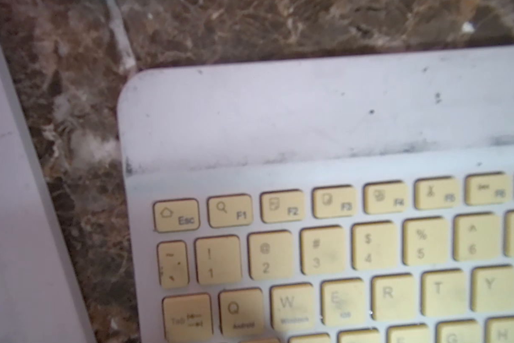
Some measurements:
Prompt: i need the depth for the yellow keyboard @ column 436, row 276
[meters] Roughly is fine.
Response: 0.09 meters

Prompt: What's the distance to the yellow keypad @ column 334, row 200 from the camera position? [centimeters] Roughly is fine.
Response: 9 centimeters

